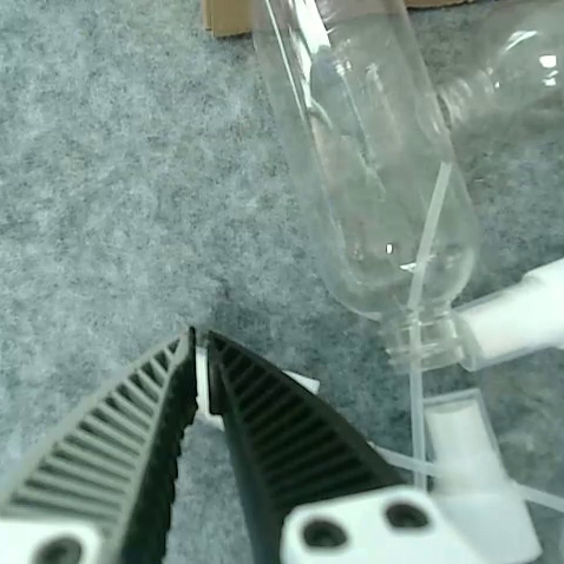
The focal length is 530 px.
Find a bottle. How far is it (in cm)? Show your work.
Location: (388, 212)
Edges: (300, 197), (452, 153)
Size in pixels = sqrt((452 - 300)**2 + (197 - 153)**2) = 158 px
Real size ~ 4.3 cm
Distance from the camera = focal length * real size / size in pixels = 530 * 4.3 / 158 = 14.4 cm
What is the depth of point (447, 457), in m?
0.128
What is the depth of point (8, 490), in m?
0.088
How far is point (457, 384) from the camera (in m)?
0.142
